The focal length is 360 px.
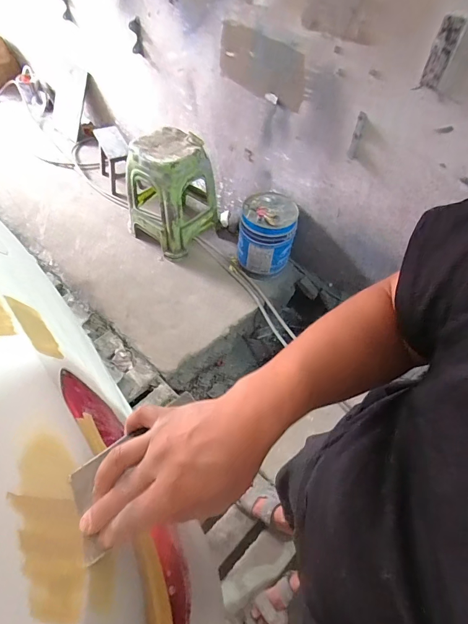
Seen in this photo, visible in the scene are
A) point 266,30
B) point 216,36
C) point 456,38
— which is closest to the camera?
point 456,38

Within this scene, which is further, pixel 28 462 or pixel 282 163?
pixel 282 163

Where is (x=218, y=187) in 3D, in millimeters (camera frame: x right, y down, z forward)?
(-93, -759, 2170)

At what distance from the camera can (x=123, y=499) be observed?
0.871 feet

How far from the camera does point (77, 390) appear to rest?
444 mm

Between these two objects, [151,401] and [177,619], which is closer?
[177,619]

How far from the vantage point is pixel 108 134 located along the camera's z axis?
7.306 feet

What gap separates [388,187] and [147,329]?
118.7cm

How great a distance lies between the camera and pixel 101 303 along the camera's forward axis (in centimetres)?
173.4

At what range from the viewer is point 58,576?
0.26 m

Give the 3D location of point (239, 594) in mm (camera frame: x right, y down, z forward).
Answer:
(18, 851, 1069)

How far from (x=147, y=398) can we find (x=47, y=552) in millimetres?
1236

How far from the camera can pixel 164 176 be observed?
1.68 meters

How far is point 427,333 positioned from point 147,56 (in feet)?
7.82

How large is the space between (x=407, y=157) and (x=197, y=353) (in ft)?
3.73

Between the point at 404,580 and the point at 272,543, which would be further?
the point at 272,543

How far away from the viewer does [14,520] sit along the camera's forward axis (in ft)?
0.88

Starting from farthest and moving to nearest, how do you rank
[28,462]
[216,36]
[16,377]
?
[216,36] → [16,377] → [28,462]

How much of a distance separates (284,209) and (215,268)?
0.51m

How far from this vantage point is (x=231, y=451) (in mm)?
256

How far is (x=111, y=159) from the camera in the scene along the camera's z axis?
227.5cm

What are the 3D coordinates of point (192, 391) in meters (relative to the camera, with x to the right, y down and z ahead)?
(-0.201, 0.382, 1.704)

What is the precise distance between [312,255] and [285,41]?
0.91m
